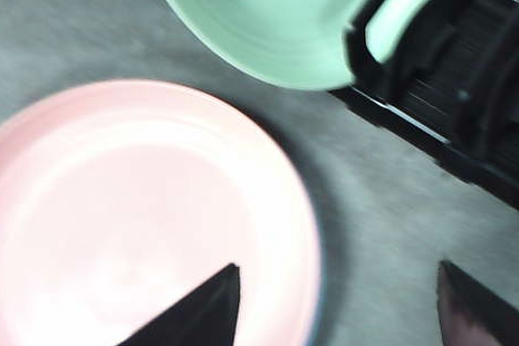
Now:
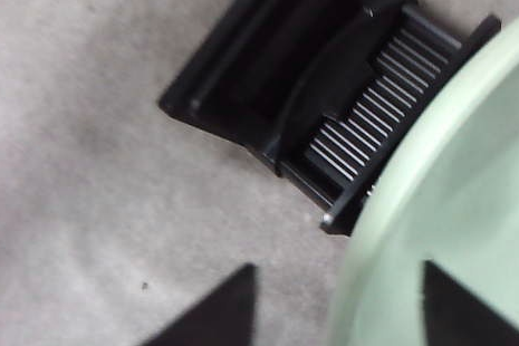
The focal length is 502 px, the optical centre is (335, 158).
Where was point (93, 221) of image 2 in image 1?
out of view
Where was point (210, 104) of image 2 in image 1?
out of view
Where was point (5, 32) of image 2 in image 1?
out of view
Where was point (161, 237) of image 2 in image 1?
[13, 18]
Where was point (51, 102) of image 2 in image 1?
out of view
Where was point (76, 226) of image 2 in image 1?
out of view
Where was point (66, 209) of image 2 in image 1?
out of view
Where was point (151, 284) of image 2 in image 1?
[1, 54]
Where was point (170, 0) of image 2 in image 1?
out of view
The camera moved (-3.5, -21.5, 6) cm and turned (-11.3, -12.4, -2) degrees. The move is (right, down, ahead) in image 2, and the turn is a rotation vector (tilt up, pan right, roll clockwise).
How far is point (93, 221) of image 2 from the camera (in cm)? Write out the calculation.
Match in image 1: out of view, so can't triangulate
Depth ≈ 30.4 cm
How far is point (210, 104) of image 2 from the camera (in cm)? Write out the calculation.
Match in image 1: out of view, so can't triangulate
Depth ≈ 21.5 cm
